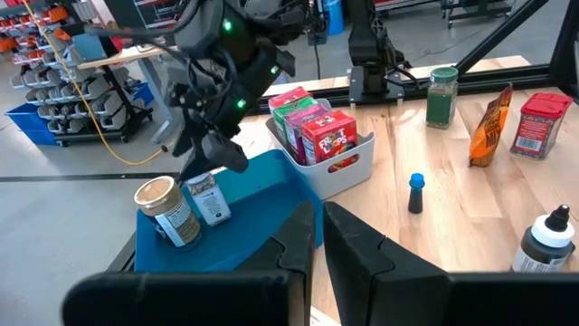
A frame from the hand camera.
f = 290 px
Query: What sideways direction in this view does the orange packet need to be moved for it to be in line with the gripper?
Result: left
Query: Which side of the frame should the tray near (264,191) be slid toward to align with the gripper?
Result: right
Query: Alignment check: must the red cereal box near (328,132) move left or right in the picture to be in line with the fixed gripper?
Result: left
